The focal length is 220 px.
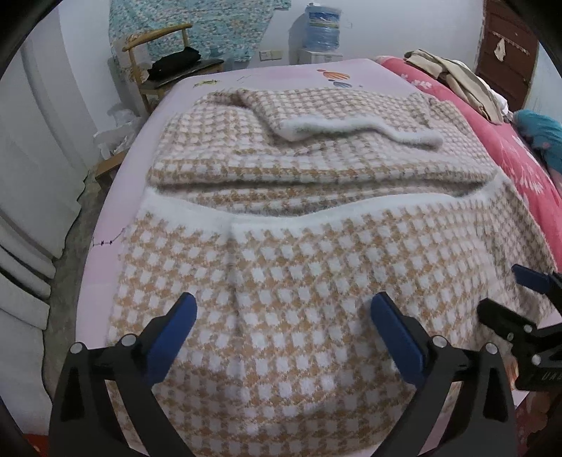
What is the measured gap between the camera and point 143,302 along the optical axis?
116 mm

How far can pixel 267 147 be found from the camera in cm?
17.8

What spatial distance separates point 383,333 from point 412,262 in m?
0.047

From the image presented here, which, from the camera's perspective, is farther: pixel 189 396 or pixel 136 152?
pixel 136 152

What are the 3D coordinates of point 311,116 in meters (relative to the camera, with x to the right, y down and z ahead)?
(0.030, -0.115, 0.183)

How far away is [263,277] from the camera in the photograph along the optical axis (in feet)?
0.404

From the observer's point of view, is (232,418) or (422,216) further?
(422,216)

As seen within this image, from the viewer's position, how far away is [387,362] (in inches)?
3.58

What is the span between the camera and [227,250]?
138 millimetres

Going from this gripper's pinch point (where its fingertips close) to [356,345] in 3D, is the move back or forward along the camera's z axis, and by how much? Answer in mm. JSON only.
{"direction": "back", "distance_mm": 29}

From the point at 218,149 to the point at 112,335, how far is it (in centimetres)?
16.2

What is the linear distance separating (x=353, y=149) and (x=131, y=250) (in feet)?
0.617

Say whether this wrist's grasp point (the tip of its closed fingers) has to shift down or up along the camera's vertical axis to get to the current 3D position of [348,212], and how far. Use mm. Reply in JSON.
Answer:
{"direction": "up", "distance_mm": 51}

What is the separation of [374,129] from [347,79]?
1.038 feet

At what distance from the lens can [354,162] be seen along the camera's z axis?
151mm

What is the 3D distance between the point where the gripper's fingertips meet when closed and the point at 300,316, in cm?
2.1

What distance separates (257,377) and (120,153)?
1132mm

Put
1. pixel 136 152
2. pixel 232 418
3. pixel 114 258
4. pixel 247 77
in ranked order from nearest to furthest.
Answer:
1. pixel 232 418
2. pixel 114 258
3. pixel 136 152
4. pixel 247 77

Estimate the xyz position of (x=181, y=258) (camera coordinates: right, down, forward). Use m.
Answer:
(-0.065, 0.014, 0.131)

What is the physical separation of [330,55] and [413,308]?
5.519ft

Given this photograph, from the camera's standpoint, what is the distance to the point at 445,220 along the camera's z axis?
0.406 ft

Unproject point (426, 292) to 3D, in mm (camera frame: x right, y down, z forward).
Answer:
(83, 31, 100)

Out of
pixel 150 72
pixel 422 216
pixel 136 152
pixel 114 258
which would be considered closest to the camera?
pixel 422 216

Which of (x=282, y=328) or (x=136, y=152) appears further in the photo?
(x=136, y=152)

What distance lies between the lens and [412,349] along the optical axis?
0.063 meters

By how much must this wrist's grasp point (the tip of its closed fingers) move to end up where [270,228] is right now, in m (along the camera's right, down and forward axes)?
(-0.006, -0.040, 0.005)

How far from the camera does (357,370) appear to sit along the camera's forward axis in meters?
0.094
